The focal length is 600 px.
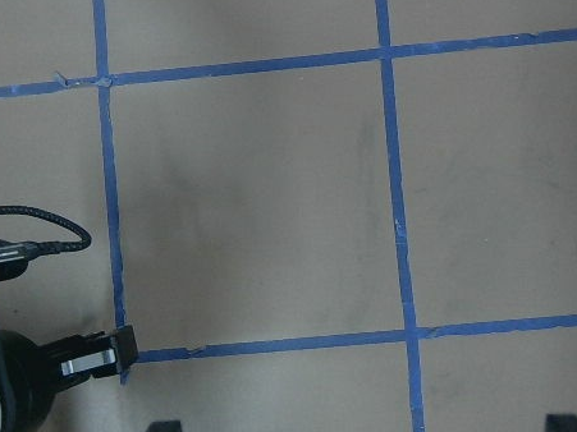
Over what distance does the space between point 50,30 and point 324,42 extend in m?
0.238

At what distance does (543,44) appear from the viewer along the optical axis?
49.1cm

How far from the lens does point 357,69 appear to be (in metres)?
0.504

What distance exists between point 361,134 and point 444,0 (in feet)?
0.438

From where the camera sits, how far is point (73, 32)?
524mm

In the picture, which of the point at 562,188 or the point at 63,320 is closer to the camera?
the point at 562,188

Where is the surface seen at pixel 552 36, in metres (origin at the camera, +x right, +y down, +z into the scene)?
(0.221, -0.151, 0.490)

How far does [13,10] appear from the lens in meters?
0.528

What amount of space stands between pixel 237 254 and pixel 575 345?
294 millimetres

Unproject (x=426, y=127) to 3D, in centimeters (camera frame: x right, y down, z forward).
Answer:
(11.7, -7.5, 49.8)

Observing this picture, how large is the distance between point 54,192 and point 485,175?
36.9cm

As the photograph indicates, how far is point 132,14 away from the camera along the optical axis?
52.0 cm

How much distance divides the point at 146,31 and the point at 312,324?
0.948 feet

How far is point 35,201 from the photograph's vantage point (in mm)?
525

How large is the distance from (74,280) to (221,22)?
25.6cm

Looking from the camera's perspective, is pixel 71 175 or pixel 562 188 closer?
pixel 562 188

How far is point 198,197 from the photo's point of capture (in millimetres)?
514

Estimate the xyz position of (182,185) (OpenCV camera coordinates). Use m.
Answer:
(-0.091, -0.026, 0.515)

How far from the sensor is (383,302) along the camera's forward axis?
50.0 centimetres

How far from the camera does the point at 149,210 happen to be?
51.7cm
